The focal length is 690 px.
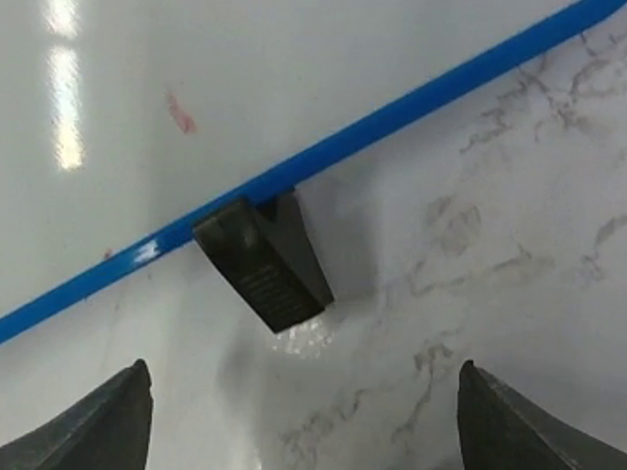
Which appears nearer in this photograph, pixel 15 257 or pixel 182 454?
pixel 182 454

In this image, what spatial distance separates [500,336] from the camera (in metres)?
0.15

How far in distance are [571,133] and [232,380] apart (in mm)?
98

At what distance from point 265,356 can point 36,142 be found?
91 millimetres

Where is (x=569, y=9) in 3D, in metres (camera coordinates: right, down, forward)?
(0.056, -0.049, 0.154)

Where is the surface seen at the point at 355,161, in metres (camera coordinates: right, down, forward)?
(0.010, -0.017, 0.166)

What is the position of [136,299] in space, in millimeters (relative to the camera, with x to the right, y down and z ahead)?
(-47, 17, 182)

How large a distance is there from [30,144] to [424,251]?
116 millimetres

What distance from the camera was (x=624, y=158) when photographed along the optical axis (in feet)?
0.48

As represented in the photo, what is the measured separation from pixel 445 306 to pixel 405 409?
25 millimetres

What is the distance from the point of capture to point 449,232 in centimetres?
15.7

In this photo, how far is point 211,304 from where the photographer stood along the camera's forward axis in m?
0.17

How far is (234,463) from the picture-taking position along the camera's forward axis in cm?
16.8

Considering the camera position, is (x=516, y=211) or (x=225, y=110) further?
(x=225, y=110)

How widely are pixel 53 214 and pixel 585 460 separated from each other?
0.504 feet

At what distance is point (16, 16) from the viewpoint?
0.667 ft

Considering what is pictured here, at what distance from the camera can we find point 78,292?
187 mm

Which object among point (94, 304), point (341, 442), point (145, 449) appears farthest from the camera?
point (94, 304)

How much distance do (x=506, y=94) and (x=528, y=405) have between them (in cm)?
7.3

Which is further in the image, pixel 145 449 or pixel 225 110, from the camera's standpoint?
pixel 225 110

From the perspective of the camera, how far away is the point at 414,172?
161 mm

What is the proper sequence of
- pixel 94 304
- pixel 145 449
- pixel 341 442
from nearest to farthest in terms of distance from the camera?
pixel 145 449 → pixel 341 442 → pixel 94 304

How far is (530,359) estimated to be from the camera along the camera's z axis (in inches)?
5.86
